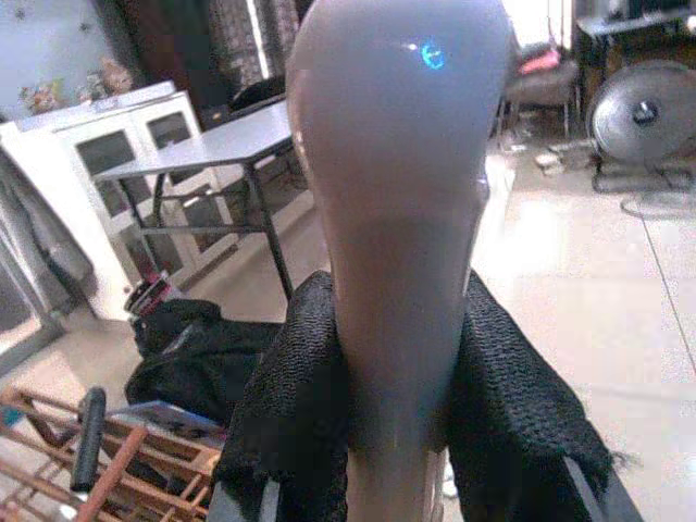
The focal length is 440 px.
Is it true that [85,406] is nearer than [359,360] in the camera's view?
No

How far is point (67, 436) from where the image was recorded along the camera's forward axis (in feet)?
2.419

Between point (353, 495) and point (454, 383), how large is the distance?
0.100ft

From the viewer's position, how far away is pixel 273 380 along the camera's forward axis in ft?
0.205

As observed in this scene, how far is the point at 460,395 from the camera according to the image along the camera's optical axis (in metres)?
0.071

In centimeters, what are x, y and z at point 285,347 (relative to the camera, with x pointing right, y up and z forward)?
(-1.0, -1.3, 6.8)

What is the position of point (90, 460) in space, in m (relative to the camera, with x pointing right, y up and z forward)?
(-0.365, -0.277, 0.619)

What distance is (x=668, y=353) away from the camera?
1.093 m

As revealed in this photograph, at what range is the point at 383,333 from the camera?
62 millimetres

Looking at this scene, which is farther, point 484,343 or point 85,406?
point 85,406

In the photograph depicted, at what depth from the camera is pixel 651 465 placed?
86.9 cm

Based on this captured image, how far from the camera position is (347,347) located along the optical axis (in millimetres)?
67

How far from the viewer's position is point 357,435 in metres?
0.072

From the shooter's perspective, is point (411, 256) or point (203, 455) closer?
point (411, 256)

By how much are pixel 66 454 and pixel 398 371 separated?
81.9 centimetres

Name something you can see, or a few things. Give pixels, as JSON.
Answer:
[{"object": "broom handle", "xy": [396, 218]}]

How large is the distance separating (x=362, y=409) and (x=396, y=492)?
22 millimetres
